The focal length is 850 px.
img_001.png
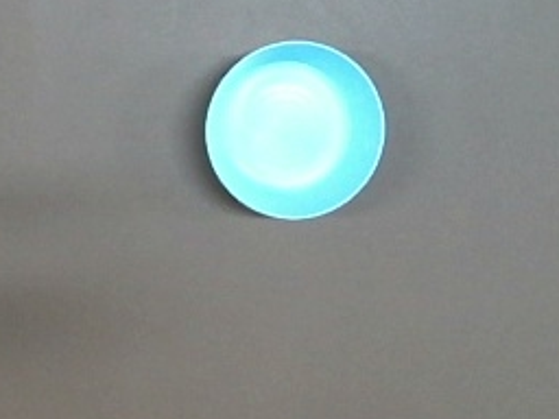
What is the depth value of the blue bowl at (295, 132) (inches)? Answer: 24.3 inches
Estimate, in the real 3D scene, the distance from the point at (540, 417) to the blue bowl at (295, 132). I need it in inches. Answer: 11.2 inches
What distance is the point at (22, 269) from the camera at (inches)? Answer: 23.9 inches
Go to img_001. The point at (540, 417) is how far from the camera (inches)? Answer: 26.9 inches
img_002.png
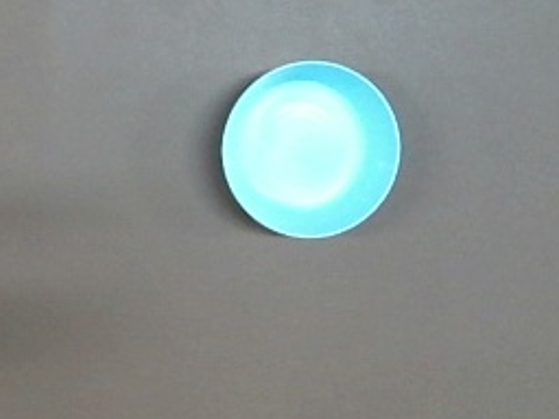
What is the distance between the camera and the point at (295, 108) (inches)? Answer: 24.3 inches
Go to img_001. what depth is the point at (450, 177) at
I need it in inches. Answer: 25.4 inches
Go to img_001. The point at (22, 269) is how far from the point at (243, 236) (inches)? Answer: 6.5 inches
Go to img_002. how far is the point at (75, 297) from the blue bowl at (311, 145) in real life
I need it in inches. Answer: 8.1 inches
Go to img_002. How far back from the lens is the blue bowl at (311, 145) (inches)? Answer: 24.6 inches
